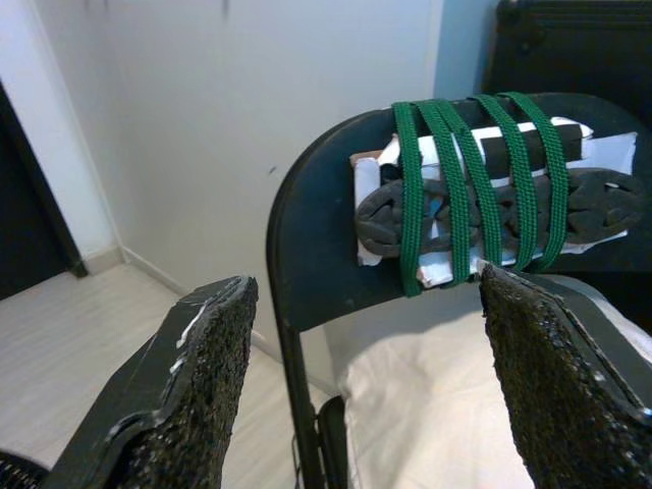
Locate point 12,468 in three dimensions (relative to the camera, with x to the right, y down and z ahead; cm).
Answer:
(-27.8, 19.6, 36.2)

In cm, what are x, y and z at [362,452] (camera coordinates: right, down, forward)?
(2.6, 17.3, 34.5)

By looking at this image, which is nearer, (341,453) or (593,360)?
(593,360)

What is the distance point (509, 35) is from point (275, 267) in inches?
16.52

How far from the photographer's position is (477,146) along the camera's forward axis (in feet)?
1.122

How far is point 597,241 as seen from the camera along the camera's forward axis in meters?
0.364

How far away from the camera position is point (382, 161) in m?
0.335

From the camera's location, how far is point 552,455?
0.236 ft

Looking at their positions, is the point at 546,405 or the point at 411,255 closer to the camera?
the point at 546,405

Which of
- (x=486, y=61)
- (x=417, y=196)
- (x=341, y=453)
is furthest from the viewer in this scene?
(x=486, y=61)

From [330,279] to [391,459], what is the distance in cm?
14.9

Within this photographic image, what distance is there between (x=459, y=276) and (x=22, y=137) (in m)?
1.212

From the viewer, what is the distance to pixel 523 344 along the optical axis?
82 millimetres

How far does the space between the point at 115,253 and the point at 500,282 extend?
1.485 meters

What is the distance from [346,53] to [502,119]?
0.252m

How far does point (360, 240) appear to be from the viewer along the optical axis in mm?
343

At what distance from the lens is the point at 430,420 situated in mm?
313

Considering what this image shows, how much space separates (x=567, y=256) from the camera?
0.399 meters

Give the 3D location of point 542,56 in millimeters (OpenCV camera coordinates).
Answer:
(258, -230, 502)

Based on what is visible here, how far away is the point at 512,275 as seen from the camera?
9.4cm

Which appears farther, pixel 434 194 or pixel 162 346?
pixel 434 194

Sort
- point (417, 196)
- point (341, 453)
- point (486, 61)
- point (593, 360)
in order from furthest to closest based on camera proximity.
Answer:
1. point (486, 61)
2. point (341, 453)
3. point (417, 196)
4. point (593, 360)

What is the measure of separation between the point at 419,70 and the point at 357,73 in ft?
0.292
